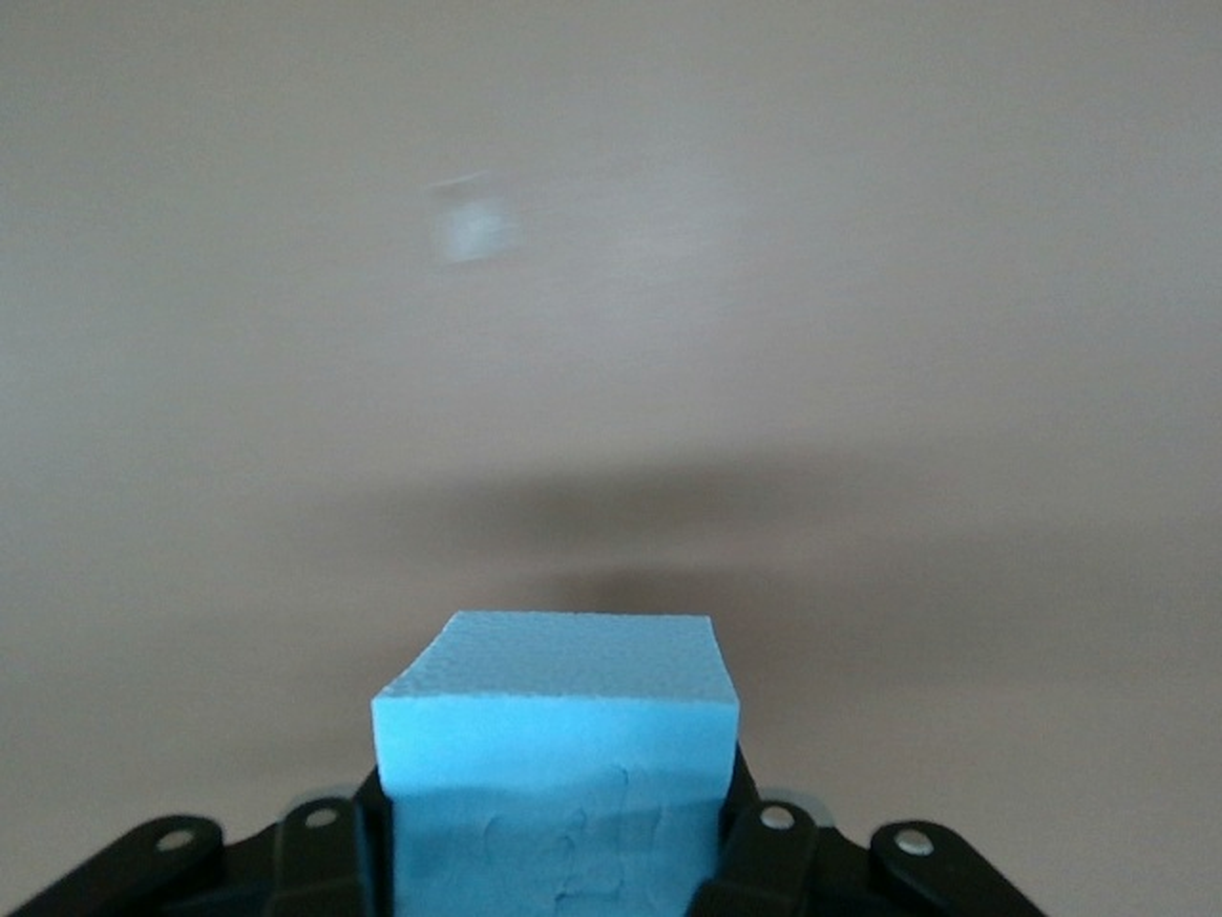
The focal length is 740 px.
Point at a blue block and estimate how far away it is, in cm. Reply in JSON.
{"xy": [558, 746], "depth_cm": 12.0}
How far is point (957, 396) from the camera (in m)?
0.264
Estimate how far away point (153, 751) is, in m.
0.289
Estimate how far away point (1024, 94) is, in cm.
24.8
